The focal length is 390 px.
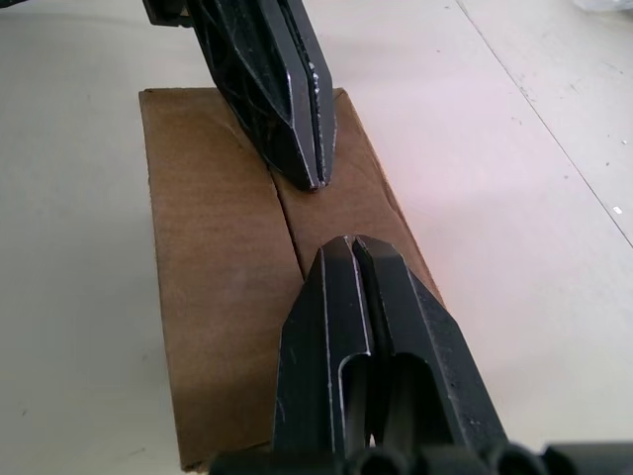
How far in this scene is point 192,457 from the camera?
7.4 centimetres

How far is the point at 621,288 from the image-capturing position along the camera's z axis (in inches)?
8.22

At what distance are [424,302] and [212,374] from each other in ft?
0.154

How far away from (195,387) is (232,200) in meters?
0.050

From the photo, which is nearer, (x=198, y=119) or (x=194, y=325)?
(x=194, y=325)

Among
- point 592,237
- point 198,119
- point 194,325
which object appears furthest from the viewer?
point 592,237

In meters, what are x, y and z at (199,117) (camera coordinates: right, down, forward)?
(-0.037, -0.037, 0.121)

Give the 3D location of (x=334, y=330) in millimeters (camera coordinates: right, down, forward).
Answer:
(3, 16, 63)

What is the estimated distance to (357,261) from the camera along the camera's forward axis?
93 millimetres

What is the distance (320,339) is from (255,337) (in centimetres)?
3.0

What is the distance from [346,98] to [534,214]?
15.2 centimetres

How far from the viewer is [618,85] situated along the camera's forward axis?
31.0 cm

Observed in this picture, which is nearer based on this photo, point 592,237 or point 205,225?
point 205,225

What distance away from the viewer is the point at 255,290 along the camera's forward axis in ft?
0.310

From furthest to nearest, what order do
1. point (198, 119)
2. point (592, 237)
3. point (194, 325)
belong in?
point (592, 237) → point (198, 119) → point (194, 325)

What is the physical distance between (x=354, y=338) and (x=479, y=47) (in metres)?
0.312

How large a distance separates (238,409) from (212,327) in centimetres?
1.9

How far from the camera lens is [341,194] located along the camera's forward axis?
4.54 inches

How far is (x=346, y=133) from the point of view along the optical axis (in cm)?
12.8

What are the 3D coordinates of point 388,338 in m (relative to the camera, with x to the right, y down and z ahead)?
(0.012, 0.017, 0.062)

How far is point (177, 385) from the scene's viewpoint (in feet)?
0.261

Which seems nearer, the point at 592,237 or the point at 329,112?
the point at 329,112

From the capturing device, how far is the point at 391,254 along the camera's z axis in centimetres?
9.2
